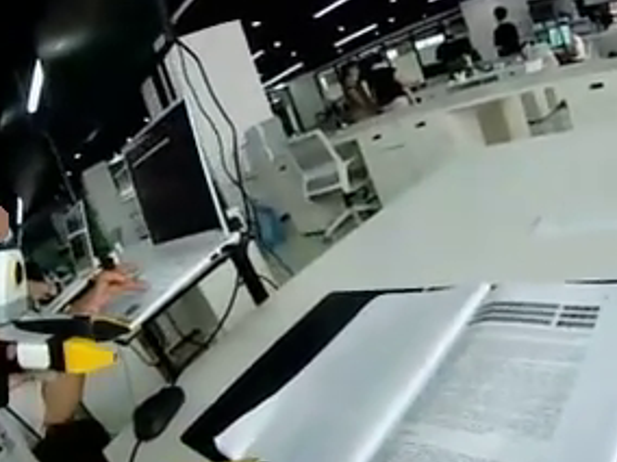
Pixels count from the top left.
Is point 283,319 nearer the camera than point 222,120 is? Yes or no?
Yes
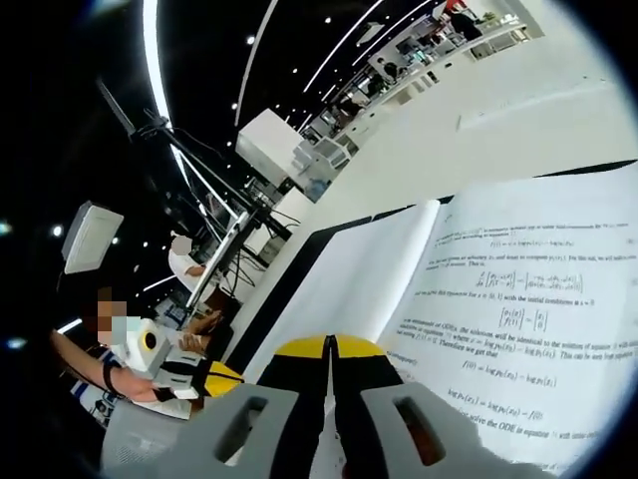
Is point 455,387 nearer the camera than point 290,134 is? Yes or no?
Yes
